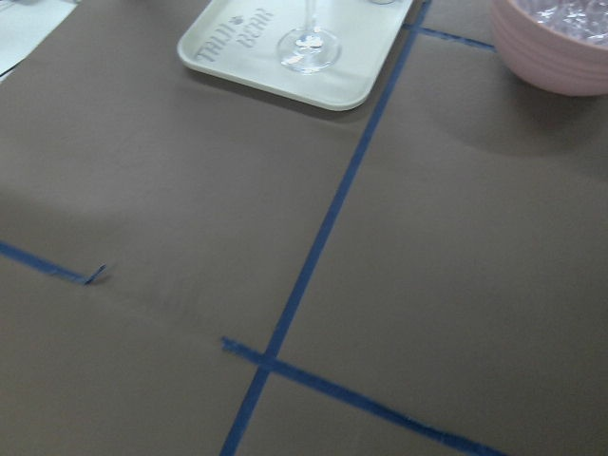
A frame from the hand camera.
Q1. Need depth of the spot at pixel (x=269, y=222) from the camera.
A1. approximately 397 mm

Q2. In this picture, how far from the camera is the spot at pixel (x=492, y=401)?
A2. approximately 322 mm

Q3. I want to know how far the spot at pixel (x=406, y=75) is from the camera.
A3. approximately 478 mm

